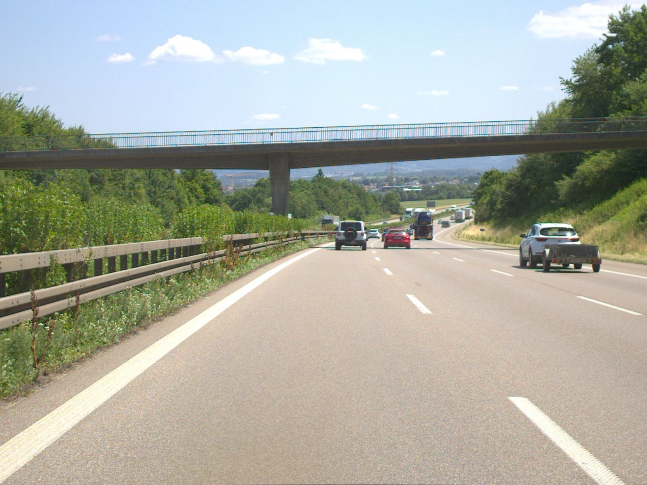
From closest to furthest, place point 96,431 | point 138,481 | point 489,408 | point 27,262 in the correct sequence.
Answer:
point 138,481 < point 96,431 < point 489,408 < point 27,262

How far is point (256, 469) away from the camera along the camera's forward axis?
27.7 ft

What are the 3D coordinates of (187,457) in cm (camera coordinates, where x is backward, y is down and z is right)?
(-885, 136, -87)

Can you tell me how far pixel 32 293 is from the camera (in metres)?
14.7

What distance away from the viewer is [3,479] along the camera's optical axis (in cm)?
806

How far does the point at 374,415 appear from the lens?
35.5ft

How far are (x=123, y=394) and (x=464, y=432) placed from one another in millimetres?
3349

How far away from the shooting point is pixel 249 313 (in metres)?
22.1

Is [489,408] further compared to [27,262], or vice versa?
[27,262]

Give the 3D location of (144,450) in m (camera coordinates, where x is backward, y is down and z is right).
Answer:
(-9.09, 1.35, -1.17)

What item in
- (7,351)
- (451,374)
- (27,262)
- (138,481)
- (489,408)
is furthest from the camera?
(27,262)

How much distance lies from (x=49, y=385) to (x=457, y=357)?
4840mm

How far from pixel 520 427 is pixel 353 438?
4.48 ft

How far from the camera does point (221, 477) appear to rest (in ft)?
27.0

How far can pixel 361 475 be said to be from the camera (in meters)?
8.31

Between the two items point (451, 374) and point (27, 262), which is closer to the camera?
point (451, 374)

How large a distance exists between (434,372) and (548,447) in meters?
4.65

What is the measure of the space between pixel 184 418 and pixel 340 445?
1.74 metres

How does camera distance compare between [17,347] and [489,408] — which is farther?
[17,347]

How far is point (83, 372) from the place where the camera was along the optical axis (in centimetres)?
1353

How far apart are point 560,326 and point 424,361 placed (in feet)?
18.5

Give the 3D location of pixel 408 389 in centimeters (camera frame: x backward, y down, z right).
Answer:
(-1252, 132, 77)

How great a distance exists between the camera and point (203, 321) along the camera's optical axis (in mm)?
20166
